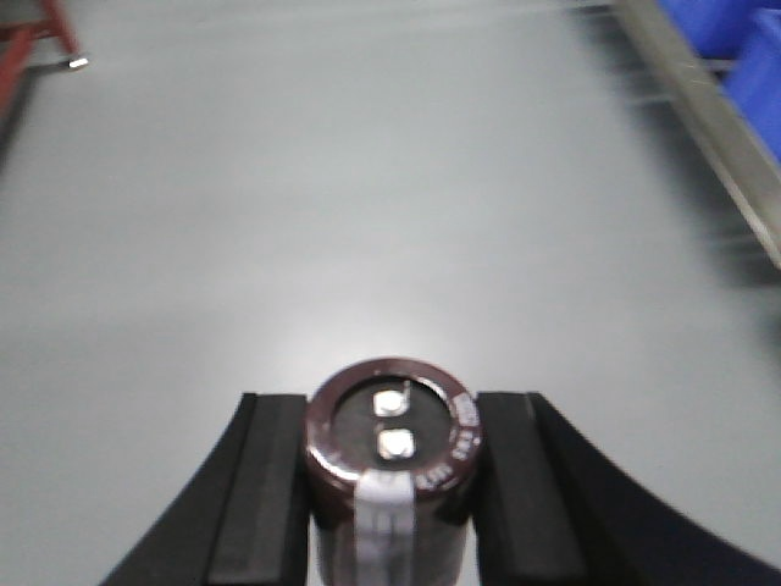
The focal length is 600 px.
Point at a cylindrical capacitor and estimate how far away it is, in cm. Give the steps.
Position in the image: (393, 446)
Edge pixels: (310, 471), (474, 471)
Span in pixels = 474 − 310 = 164 px
Real span ≈ 2.9 cm
Distance = focal length × real span ÷ span in pixels = 600 × 2.9 ÷ 164 = 10.6 cm
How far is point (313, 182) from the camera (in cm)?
161.1
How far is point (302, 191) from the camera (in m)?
1.591
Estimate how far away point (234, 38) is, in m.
2.030
